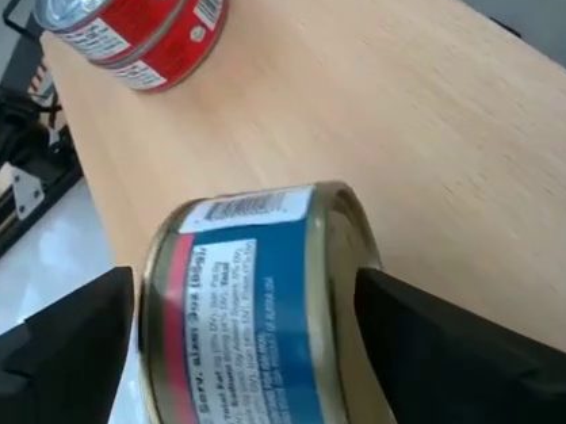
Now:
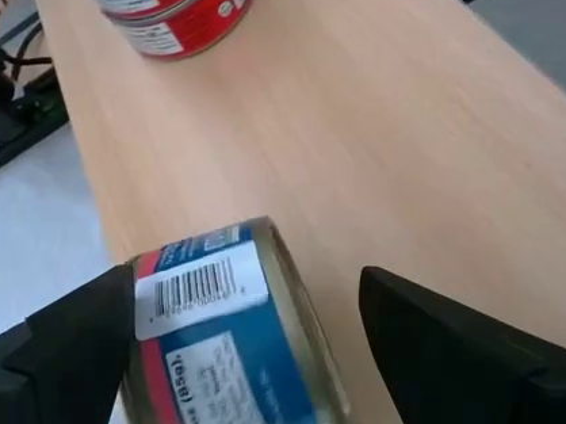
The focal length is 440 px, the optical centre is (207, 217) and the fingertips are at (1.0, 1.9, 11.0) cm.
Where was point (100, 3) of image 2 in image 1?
[83, 54]
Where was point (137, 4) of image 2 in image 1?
[111, 49]
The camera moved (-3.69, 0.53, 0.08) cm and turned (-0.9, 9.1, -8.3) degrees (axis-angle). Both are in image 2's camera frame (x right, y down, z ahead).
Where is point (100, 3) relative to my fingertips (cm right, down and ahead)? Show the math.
Match in image 1: (83, 54)
Lens distortion: small
Corrected for the turn = (83, 54) rotated by (0.9, -9.1, 8.3) degrees = (30, 14)
Shift in x = 30 - 100 = -70 px
Pixels from centre = 30 - 207 = -177 px
Depth = (focal length * move right - pixels from centre * move ahead) / shift = (440 * (-3.69) - (-177) * 0.08) / (-70) = (-1623.6 - (-14.16)) / (-70) = -1609.44 / (-70) = 23.0 cm
Right of the camera = (x - centre x) * depth / focal length = (100 - 207) * 23.0 / 440 = -5.6 cm
Down from the camera = (y - centre y) * depth / focal length = (3 - 217) * 23.0 / 440 = -11.2 cm
Offset = (right, down, depth) - fingertips = (-5.6, -11.2, 23.0) - (1.0, 1.9, 11.0) = (-6.6, -13.1, 12.0) cm
If I closed now, would that point be between the fingertips? no
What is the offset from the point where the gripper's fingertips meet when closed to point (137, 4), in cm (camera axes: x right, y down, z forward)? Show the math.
Match in image 1: (111, 49)
Lens distortion: small
Corrected for the turn = (111, 49) rotated by (0.9, -9.1, 8.3) degrees = (62, 15)
Shift in x = 62 - 137 = -75 px
Pixels from centre = 62 - 207 = -145 px
Depth = (focal length * move right - pixels from centre * move ahead) / shift = (440 * (-3.69) - (-145) * 0.08) / (-75) = (-1623.6 - (-11.6)) / (-75) = -1612 / (-75) = 21.5 cm
Right of the camera = (x - centre x) * depth / focal length = (137 - 207) * 21.5 / 440 = -3.4 cm
Down from the camera = (y - centre y) * depth / focal length = (4 - 217) * 21.5 / 440 = -10.4 cm
Offset = (right, down, depth) - fingertips = (-3.4, -10.4, 21.5) - (1.0, 1.9, 11.0) = (-4.4, -12.3, 10.5) cm
If I closed now, would that point be between the fingertips? no
